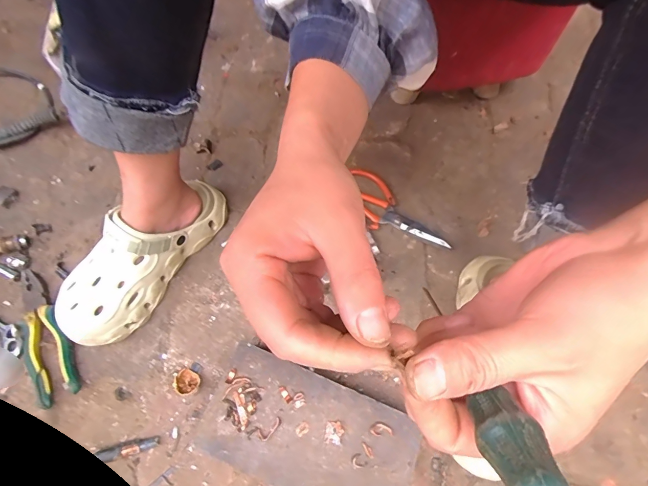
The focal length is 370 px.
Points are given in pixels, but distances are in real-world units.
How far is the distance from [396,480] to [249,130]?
538 mm

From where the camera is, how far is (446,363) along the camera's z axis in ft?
0.473

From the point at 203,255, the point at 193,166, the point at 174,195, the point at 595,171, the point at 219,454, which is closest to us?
the point at 595,171

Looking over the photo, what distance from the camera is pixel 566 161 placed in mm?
290

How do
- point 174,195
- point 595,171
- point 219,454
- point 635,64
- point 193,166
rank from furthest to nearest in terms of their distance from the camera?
point 193,166 → point 174,195 → point 219,454 → point 595,171 → point 635,64

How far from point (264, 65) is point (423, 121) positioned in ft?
1.034

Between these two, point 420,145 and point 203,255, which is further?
point 420,145

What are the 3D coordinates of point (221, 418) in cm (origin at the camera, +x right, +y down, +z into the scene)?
(-10.9, 18.5, 38.2)

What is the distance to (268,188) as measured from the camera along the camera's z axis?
0.181 metres

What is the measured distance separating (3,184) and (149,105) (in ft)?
1.226

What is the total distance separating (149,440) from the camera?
1.364 ft

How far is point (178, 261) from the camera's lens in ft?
1.605

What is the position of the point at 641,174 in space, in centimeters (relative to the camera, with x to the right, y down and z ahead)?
(22.0, -4.8, 26.6)

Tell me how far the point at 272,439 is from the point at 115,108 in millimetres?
352

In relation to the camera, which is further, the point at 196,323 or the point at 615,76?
the point at 196,323

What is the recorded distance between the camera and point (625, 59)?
0.221 meters

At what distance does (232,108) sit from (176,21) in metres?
0.384

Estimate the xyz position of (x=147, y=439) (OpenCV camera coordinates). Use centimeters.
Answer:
(-20.6, 22.8, 41.8)

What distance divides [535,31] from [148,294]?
662 millimetres

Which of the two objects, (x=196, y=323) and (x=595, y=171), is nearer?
(x=595, y=171)

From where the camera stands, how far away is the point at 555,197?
0.315 meters

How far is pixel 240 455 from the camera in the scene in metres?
0.371

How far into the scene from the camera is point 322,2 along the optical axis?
0.852ft
